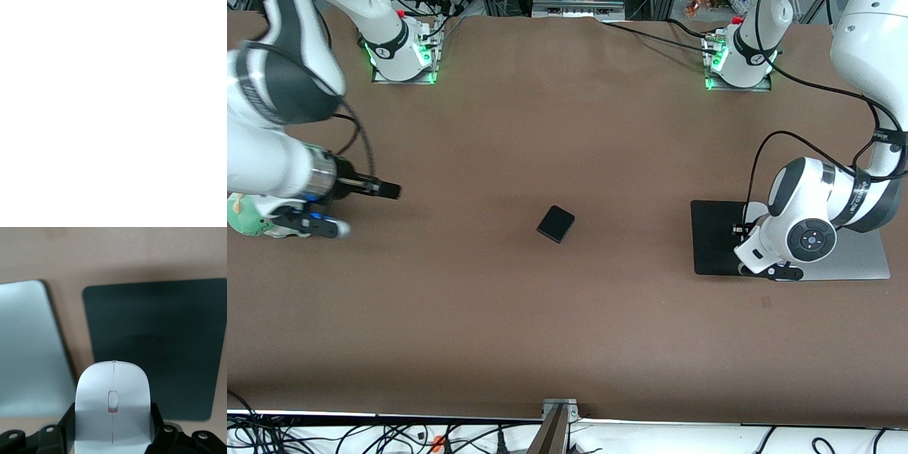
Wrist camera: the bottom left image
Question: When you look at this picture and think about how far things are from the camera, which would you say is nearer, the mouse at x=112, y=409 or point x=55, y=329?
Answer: The mouse at x=112, y=409, I think.

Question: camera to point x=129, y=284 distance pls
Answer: I'd say 20.2 centimetres.

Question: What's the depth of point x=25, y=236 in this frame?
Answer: Depth: 20.1 centimetres.

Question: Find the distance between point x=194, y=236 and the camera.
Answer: It's about 17.1 centimetres away.

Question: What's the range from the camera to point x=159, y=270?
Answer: About 19.0 centimetres from the camera.

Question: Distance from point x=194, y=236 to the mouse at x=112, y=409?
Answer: roughly 17.5 centimetres

